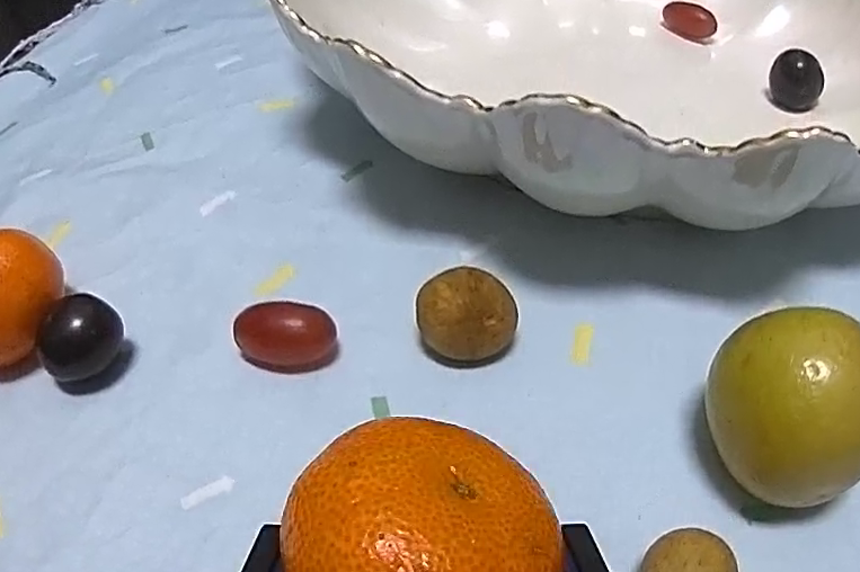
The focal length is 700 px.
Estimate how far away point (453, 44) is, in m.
0.301
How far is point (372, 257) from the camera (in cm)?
22.1
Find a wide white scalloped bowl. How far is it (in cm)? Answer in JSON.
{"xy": [497, 33], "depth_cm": 31.0}
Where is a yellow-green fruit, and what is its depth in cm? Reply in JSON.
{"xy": [797, 384], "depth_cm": 13.4}
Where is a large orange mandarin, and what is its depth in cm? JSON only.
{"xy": [422, 552], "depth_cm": 9.2}
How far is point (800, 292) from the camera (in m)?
0.204
